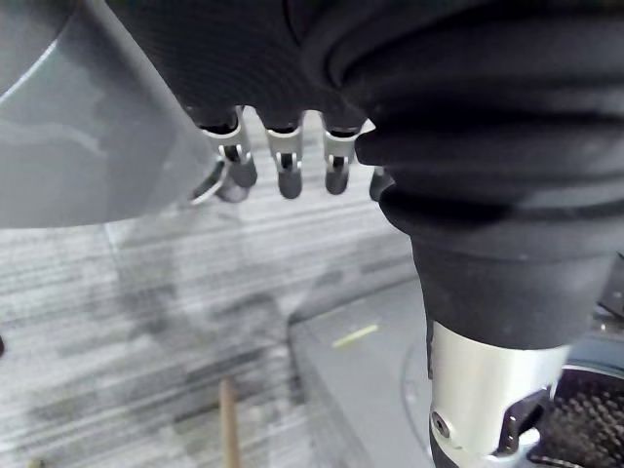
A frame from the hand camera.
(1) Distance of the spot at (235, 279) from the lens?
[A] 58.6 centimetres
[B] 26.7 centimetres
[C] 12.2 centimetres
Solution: A
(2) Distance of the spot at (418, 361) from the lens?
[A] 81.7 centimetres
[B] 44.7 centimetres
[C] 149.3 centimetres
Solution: B
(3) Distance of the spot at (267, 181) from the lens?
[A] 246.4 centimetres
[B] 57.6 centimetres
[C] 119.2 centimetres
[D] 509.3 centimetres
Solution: B
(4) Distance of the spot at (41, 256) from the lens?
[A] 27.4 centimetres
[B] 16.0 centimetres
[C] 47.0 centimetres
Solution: C
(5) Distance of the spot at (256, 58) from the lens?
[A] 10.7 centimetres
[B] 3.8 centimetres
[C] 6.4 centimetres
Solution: C
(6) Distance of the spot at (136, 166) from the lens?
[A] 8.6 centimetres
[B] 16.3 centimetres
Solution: B
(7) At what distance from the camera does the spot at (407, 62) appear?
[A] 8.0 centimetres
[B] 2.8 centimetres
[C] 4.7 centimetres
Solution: C
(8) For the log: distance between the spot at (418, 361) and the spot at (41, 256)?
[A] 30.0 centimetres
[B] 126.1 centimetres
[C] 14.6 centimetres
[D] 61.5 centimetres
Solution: D
